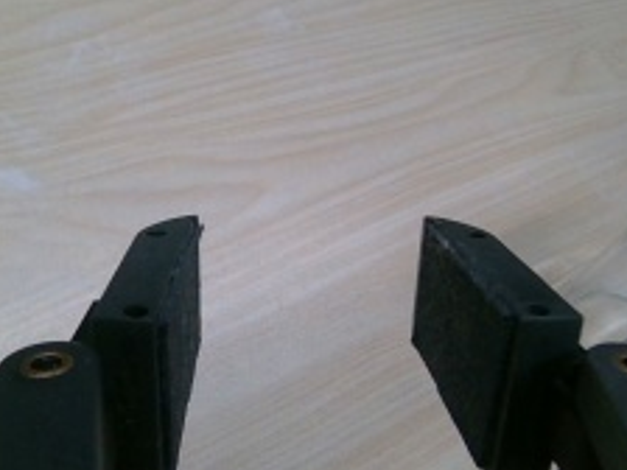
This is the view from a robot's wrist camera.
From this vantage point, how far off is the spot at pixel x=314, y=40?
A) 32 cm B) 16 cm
A

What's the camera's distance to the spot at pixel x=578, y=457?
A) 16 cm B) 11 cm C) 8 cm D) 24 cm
C

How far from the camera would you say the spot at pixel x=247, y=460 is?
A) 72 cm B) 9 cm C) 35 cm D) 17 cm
D

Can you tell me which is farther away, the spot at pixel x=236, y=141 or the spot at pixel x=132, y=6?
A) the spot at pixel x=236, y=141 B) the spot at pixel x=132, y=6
B

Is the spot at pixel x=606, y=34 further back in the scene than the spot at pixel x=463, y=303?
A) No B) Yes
B

